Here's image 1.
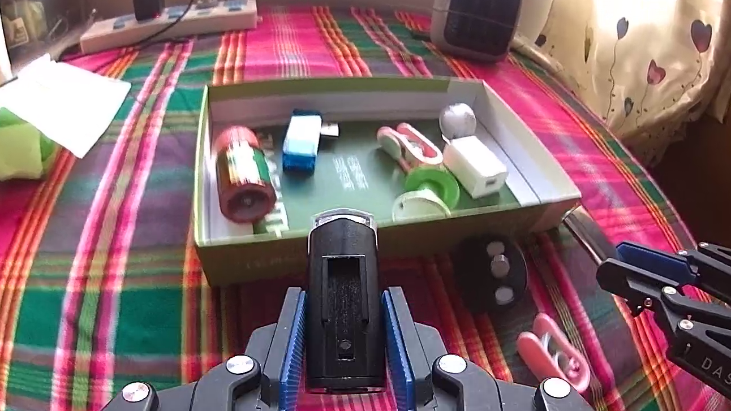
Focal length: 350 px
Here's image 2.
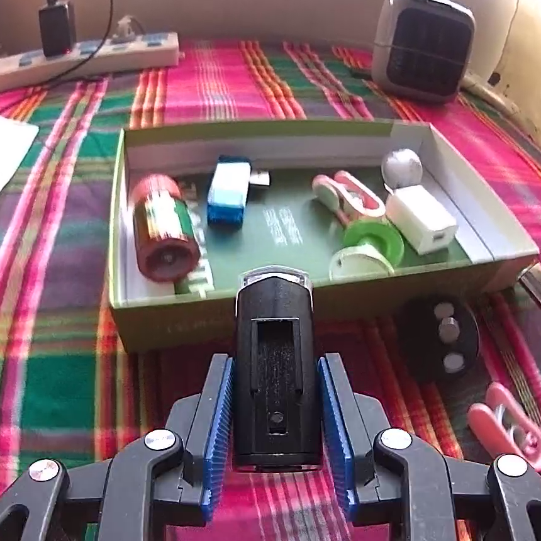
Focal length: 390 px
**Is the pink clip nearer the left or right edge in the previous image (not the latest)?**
right

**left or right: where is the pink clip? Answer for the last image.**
right

